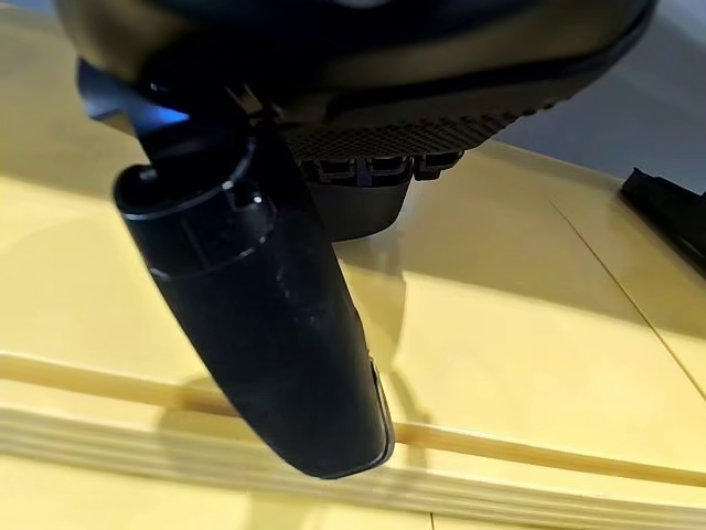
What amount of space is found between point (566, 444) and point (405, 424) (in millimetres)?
70

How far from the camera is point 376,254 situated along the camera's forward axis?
0.20m

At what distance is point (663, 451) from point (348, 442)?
168 millimetres

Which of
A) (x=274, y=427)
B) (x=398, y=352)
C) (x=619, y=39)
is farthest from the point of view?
(x=398, y=352)

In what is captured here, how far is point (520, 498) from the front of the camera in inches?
5.09

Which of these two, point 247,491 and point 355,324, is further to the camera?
point 247,491

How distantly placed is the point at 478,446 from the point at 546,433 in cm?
3.2

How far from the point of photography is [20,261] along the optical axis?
144 millimetres

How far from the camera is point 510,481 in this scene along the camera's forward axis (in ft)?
0.41

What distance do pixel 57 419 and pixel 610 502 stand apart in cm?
20.7

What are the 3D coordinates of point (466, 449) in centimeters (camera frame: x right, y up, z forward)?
(4.5, -7.0, 13.1)

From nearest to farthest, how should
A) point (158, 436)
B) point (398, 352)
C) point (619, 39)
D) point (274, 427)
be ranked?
point (619, 39)
point (274, 427)
point (158, 436)
point (398, 352)

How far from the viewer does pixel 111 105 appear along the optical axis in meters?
0.05

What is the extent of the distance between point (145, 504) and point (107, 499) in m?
0.01

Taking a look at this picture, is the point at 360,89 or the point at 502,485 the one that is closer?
the point at 360,89

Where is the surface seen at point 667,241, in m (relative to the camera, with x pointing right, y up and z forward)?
(0.339, 0.036, 0.353)

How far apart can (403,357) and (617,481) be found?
0.327ft

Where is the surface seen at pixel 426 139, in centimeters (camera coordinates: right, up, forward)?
(1.4, 2.7, 6.5)

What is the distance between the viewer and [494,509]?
0.13m

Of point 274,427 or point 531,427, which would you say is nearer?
point 274,427

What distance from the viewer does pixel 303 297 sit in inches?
2.10

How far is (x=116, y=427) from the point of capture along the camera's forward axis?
0.358 ft

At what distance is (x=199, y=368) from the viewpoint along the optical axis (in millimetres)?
127
